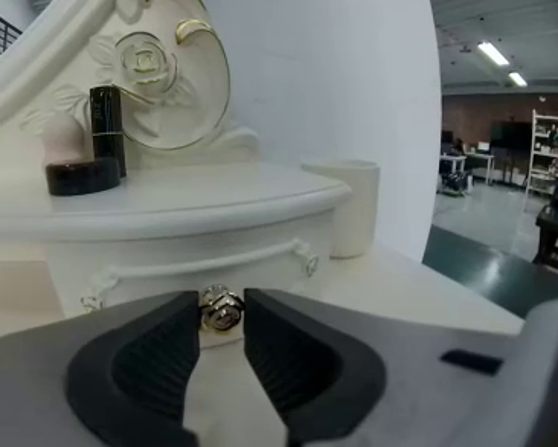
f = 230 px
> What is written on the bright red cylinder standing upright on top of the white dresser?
The upright cylinder on the dresser is black, not bright red.
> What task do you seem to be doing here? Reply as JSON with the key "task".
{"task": "gripping the knob of a drawer on a white dresser, to open or close it"}
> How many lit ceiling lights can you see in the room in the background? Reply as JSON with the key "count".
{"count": 2}
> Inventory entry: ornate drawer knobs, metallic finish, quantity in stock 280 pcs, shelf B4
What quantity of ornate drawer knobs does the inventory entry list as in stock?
280 pcs
> Estimate the camera's range to the drawer at (x=151, y=273). In millimeters, please. Digits only.
108
